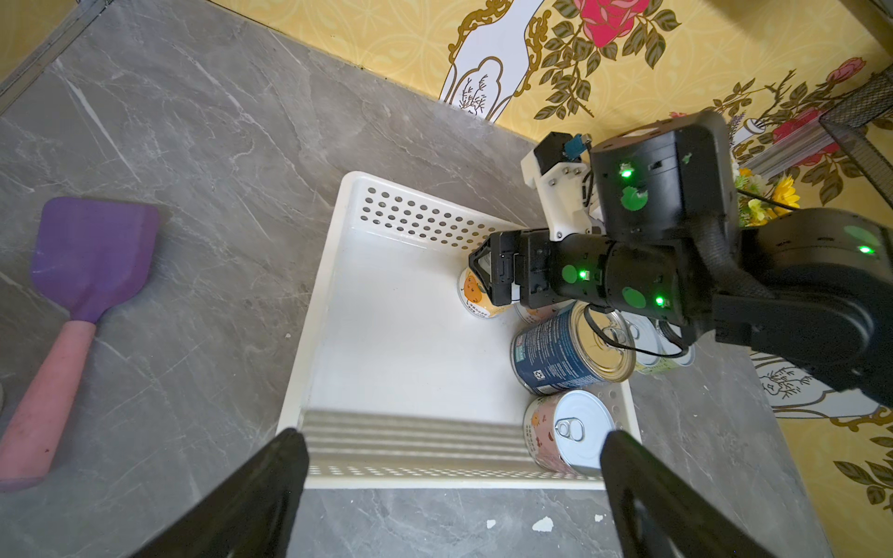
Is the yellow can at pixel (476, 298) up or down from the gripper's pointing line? In the end effector's frame, the vertical direction toward the yellow can at pixel (476, 298) is down.
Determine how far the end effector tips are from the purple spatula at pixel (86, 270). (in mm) Right now, the purple spatula at pixel (86, 270) is 347 mm from the gripper tips.
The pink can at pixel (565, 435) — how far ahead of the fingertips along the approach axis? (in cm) To be level with the pink can at pixel (565, 435), the gripper must still advance 14.7 cm.
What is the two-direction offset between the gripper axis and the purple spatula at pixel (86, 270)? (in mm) Aligning the claw with the purple spatula at pixel (86, 270) in the gripper frame takes 302 mm left and 29 mm down.
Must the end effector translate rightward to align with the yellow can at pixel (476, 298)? Yes
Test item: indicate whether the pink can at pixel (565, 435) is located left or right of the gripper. Compared with the jaws, the pink can at pixel (565, 435) is off to the right.
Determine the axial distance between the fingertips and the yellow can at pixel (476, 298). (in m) The gripper's remaining advance to be level with the yellow can at pixel (476, 298) is 0.269 m.
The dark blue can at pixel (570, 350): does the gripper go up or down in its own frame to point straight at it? In the end effector's frame, the vertical direction toward the dark blue can at pixel (570, 350) is down.
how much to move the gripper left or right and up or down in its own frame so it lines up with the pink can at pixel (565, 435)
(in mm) The alignment correction needed for the pink can at pixel (565, 435) in the gripper frame is 118 mm right and 192 mm down.
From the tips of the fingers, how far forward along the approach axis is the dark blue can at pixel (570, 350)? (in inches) The approach depth from the fingertips to the dark blue can at pixel (570, 350) is about 7.2 in.
